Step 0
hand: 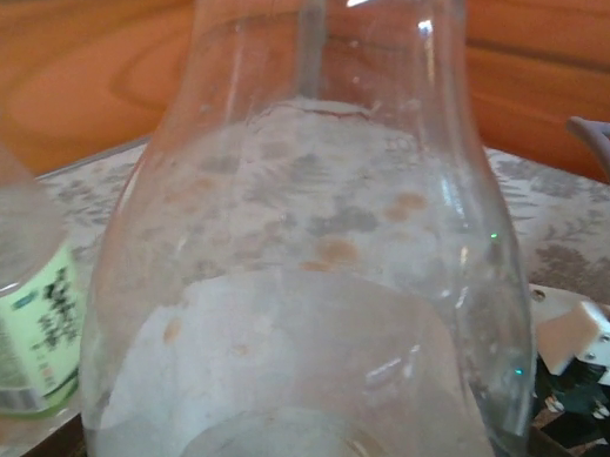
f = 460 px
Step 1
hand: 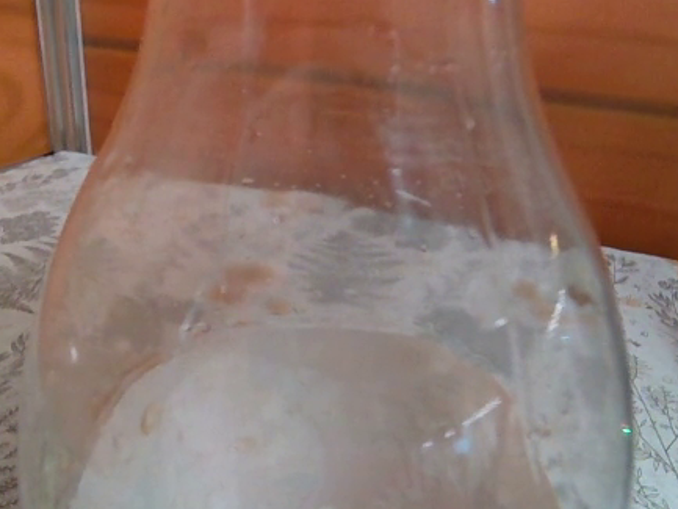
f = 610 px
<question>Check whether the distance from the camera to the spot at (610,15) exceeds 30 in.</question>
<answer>no</answer>
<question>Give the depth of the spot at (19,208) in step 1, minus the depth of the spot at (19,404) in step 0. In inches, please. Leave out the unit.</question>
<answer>12.8</answer>
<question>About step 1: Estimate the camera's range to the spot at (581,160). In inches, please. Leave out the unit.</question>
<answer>24.8</answer>
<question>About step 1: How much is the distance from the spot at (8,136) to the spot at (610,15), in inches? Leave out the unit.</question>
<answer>25.6</answer>
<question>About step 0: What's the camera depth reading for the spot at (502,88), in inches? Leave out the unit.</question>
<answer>26.0</answer>
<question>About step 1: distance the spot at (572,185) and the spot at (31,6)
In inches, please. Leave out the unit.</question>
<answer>24.9</answer>
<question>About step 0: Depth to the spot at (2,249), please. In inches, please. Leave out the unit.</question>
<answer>7.6</answer>
